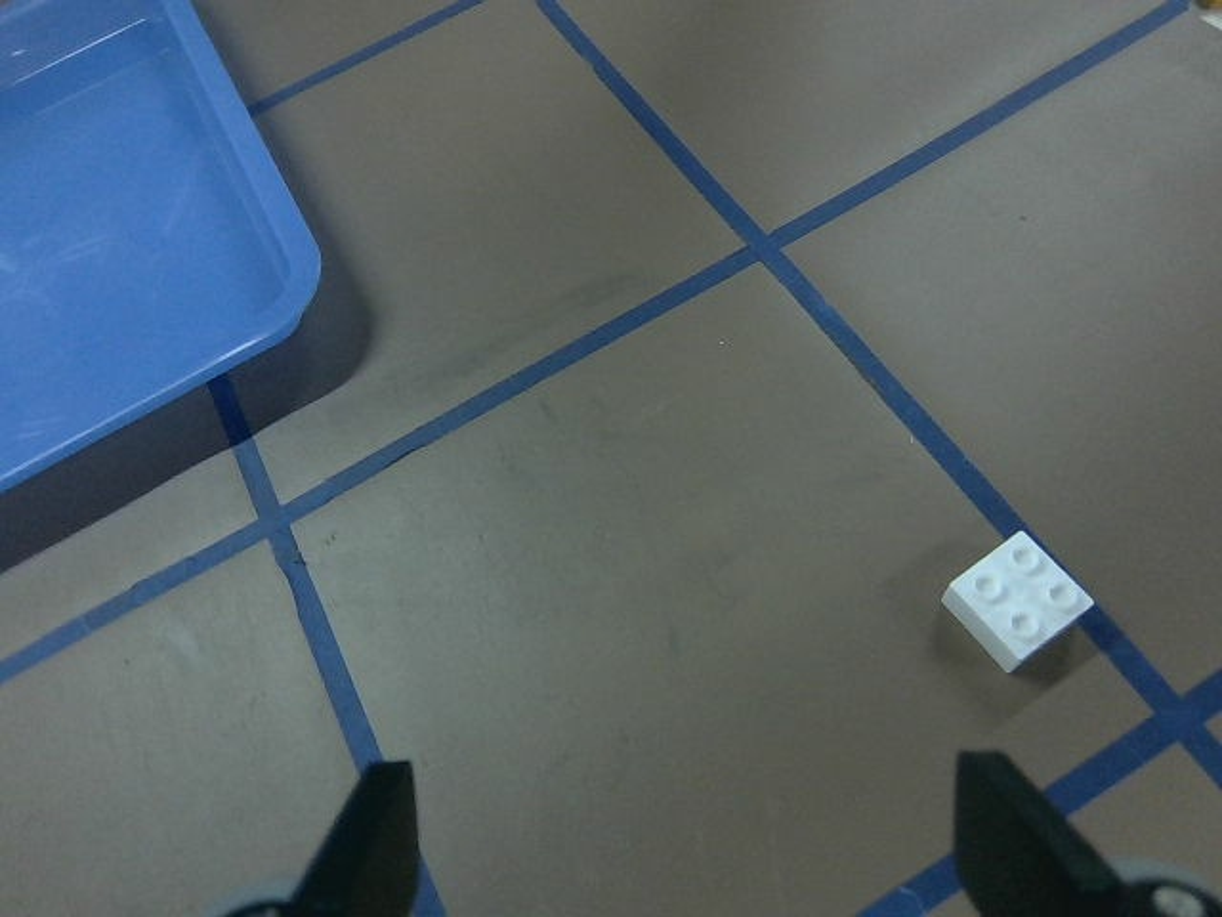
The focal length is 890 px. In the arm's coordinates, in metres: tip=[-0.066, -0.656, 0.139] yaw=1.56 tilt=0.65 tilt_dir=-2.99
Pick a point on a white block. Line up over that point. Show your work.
White block: pixel (1016, 600)
Going straight down, the gripper lands at: (713, 864)
Offset right in the image ≈ 0.103 m
Offset up in the image ≈ 0.072 m
Image right, in the arm's axes = (cos(yaw), sin(yaw)) = (cos(1.56), sin(1.56)) = (0.011, 1.000)
Image up, in the arm's axes = (-sin(yaw), cos(yaw)) = (-1.000, 0.011)
Move = offset right * image right + offset up * image up = 0.103 * (0.011, 1.000) + 0.072 * (-1.000, 0.011) = (-0.071, 0.104) m
New position = tip + move = (-0.066, -0.656) + (-0.071, 0.104) = (-0.137, -0.552) m
Length of the move = sqrt((-0.071)^2 + 0.104^2) = 0.126 m
Lined up before the move (within 0.02 m)? 0.126 >= 0.02, so no
